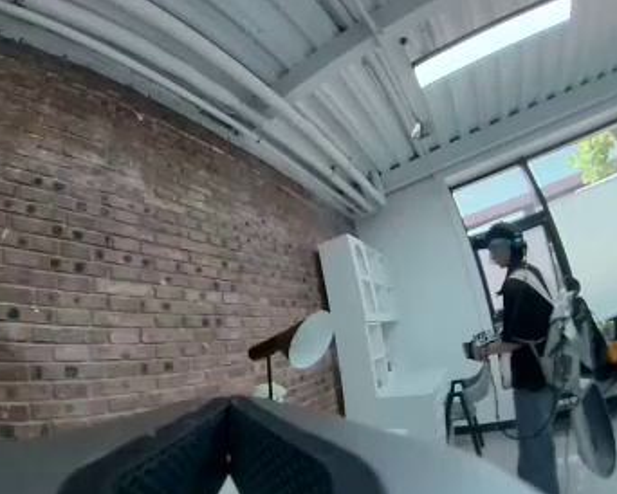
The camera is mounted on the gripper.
- Pixel x=251, y=289 or pixel x=33, y=311, farther from camera?
- Pixel x=251, y=289.
- am i right that pixel x=119, y=65 is further from camera than pixel x=395, y=199
Yes or no?
- No.
- What is the distance between the camera and pixel x=313, y=22 (m)?
- 1.45 meters.
- How far away does pixel x=412, y=347 sit from the point where this was shot (m)?
- 2.73 meters.
